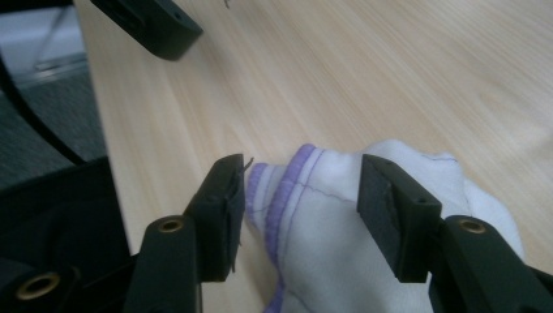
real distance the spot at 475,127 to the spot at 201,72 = 19 centimeters
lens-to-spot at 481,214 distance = 12 centimeters
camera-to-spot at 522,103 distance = 20 centimeters
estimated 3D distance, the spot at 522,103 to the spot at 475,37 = 7 centimeters
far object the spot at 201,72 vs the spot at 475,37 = The spot at 475,37
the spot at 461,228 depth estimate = 6 centimeters
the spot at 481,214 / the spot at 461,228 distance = 7 centimeters
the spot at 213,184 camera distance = 8 centimeters
